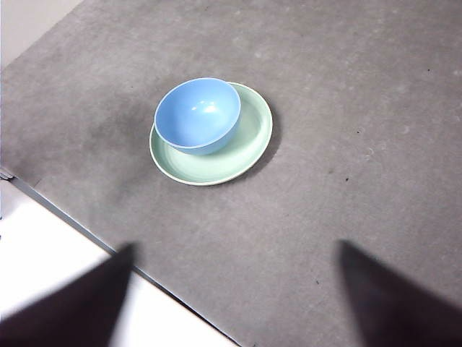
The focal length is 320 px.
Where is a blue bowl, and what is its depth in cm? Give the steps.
Pixel: (196, 117)
Opposite edges: (154, 116), (238, 116)
Apparent size = 238 - 154 = 84 px
Actual size ~ 12.8 cm
Distance = focal length * actual size / apparent size = 320 * 12.8 / 84 = 48.8 cm
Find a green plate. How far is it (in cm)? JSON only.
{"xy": [220, 166], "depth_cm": 49.9}
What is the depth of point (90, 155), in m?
0.565
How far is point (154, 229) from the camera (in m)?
0.475
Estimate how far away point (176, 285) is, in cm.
42.9
